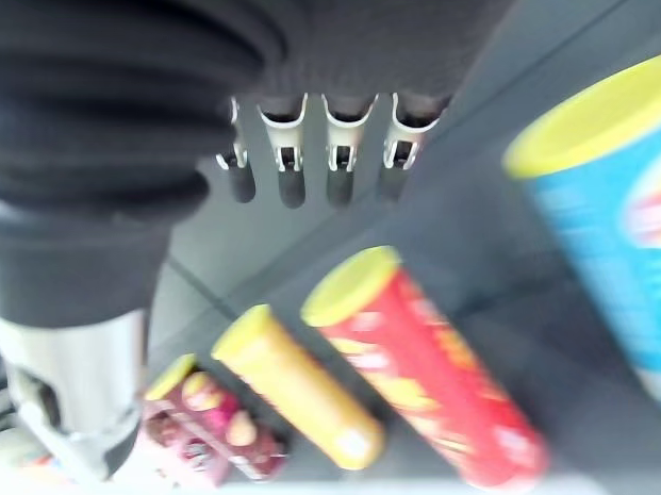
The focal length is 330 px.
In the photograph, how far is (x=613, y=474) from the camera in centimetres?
22.9

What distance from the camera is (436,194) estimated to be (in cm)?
42.9

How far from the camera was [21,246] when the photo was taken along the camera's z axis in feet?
0.236

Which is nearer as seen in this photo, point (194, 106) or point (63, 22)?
point (63, 22)

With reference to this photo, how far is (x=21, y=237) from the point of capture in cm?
7.0

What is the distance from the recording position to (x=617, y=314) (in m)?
0.194

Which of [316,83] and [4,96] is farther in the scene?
[316,83]

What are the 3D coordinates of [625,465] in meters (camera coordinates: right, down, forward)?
(0.201, 0.149, 0.229)

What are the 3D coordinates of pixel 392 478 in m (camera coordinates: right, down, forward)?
(0.062, 0.232, 0.332)

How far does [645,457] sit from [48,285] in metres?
0.343

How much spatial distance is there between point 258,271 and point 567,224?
0.485 metres

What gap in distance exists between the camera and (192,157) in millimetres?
76

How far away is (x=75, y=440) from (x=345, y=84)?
0.540ft

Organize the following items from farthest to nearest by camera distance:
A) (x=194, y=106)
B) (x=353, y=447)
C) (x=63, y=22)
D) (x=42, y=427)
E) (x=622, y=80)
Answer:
(x=353, y=447) > (x=622, y=80) > (x=42, y=427) > (x=194, y=106) > (x=63, y=22)

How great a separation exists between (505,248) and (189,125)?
422 millimetres

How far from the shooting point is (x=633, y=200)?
15.3cm

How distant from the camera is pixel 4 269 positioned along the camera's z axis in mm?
77

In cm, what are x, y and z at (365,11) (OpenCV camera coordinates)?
(0.6, -4.2, 6.3)

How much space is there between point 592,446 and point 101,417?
0.319m

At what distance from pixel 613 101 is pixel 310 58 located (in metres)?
0.163

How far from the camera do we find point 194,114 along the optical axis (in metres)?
0.066

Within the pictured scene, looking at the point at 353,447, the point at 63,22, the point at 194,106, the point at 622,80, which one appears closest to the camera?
the point at 63,22

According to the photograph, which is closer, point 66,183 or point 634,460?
point 66,183
